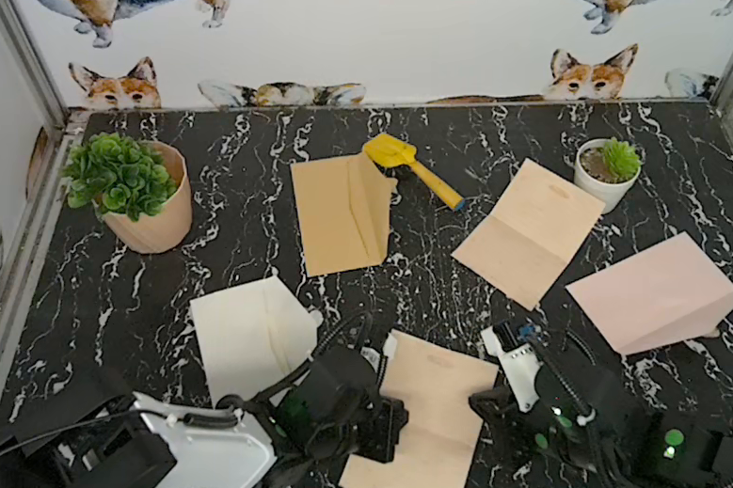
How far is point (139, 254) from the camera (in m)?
1.046
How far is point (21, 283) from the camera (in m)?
1.044
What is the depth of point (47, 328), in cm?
97.5
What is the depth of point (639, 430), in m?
0.636
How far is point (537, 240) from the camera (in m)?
1.057
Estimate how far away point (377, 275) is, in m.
1.026
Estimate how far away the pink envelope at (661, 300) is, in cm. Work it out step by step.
Actual span ≈ 14.6 cm
Edge pixels: (639, 253), (683, 346)
Span in pixels = √((683 − 639)² + (346 − 253)²) = 103 px
Focal length ≈ 700 px
Depth = focal length × actual span / span in pixels = 700 × 14.6 / 103 = 99.2 cm
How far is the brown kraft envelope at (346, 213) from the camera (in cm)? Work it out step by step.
Actual span ≈ 14.9 cm
Edge pixels: (299, 220), (394, 206)
Span in pixels = √((394 − 299)² + (220 − 206)²) = 96 px
Depth = focal length × actual span / span in pixels = 700 × 14.9 / 96 = 108.6 cm
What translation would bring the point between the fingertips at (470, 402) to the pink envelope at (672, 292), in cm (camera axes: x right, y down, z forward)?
32.0, -9.4, 19.5
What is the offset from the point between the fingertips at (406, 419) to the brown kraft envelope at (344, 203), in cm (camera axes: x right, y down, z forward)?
-8.4, -26.1, 22.2
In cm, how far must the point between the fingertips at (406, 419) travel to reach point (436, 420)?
3.8
